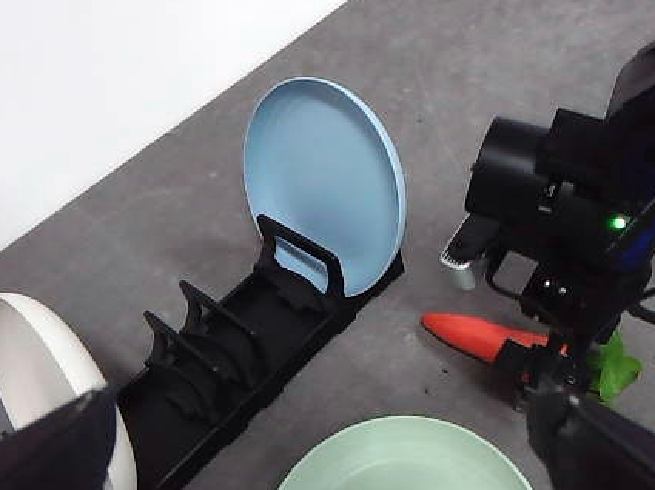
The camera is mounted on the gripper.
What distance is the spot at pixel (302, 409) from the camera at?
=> Maybe 58.7 cm.
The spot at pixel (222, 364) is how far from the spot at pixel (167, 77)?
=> Straight line: 43.2 cm.
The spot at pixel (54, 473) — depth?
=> About 10.4 cm from the camera.
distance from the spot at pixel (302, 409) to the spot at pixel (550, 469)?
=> roughly 47.8 cm
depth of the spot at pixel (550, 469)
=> Around 12.4 cm.
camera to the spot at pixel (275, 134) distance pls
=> Depth: 65.5 cm.
